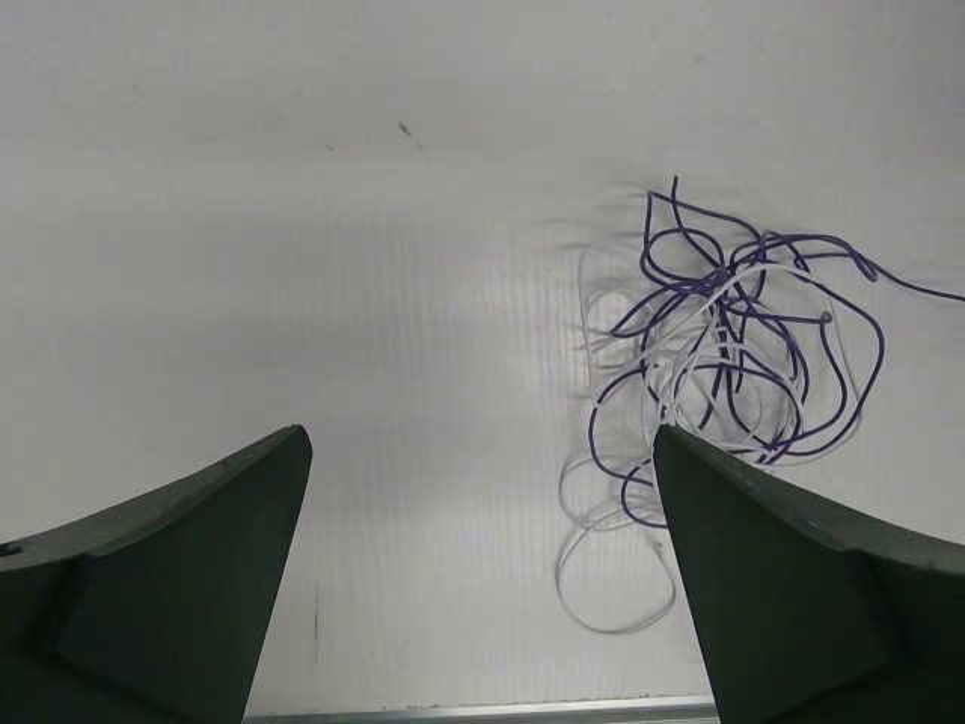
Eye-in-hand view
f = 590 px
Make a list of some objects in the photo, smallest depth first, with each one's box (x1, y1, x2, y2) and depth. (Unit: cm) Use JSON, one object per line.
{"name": "purple cord", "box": [588, 176, 965, 528], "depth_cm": 27.1}
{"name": "white cord", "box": [555, 243, 859, 635], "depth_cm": 27.4}

